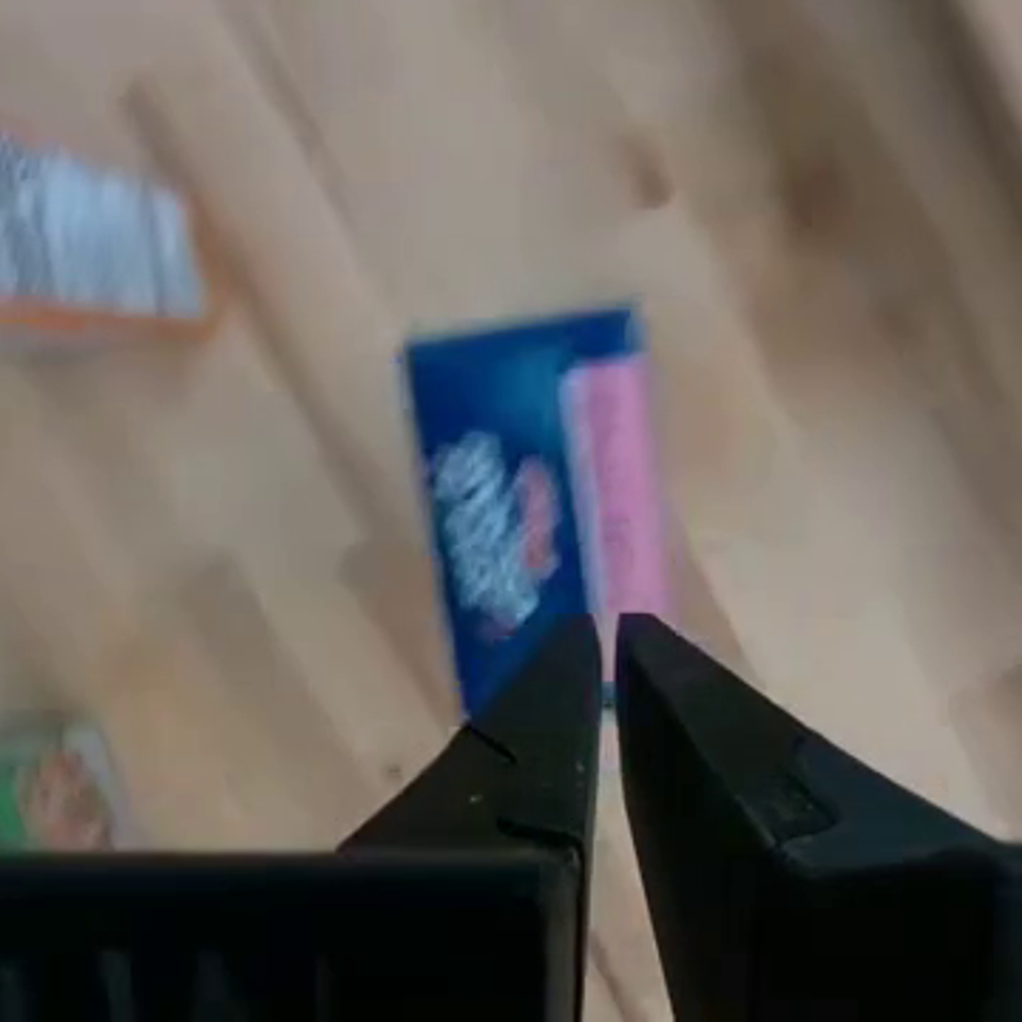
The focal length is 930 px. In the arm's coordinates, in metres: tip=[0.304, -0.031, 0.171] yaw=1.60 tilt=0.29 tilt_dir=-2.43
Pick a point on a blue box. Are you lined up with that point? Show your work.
Blue box: pixel (526, 498)
Where the gripper would land: (646, 574)
Gap right in the picture: about -0.021 m
Gap up in the picture: about 0.013 m
Picture right, in the arm's axes = (cos(yaw), sin(yaw)) = (cos(1.60), sin(1.60)) = (-0.029, 1.000)
Picture up, in the arm's axes = (-sin(yaw), cos(yaw)) = (-1.000, -0.029)
Move = gap right * picture right + gap up * picture up = -0.021 * (-0.029, 1.000) + 0.013 * (-1.000, -0.029) = (-0.012, -0.021) m
Goal = tip + move = (0.304, -0.031) + (-0.012, -0.021) = (0.292, -0.052) m
Distance to move = sqrt((-0.012)^2 + (-0.021)^2) = 0.024 m
Lined up (within 0.02 m)? 0.024 >= 0.02, so no
